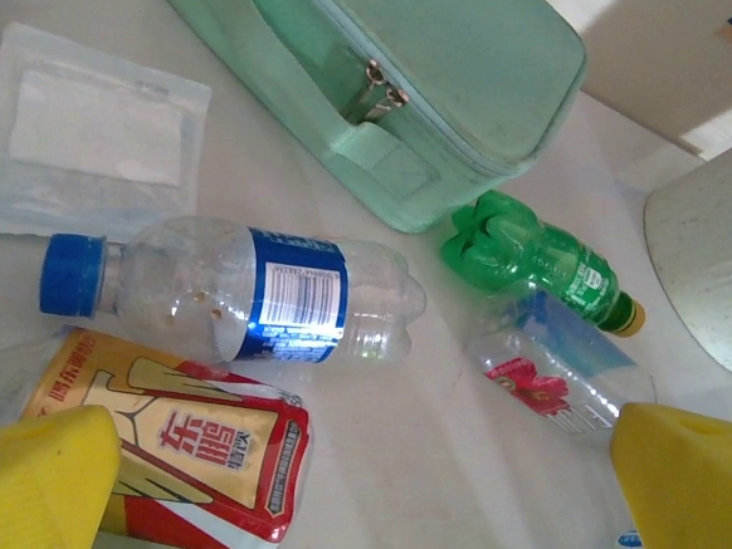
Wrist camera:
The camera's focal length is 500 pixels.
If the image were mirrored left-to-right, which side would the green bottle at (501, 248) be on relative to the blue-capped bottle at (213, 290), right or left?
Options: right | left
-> left
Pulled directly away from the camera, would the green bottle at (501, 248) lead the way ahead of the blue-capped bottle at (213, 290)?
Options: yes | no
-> yes
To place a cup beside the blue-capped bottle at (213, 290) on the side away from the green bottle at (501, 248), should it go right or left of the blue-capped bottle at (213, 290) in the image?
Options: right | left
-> left
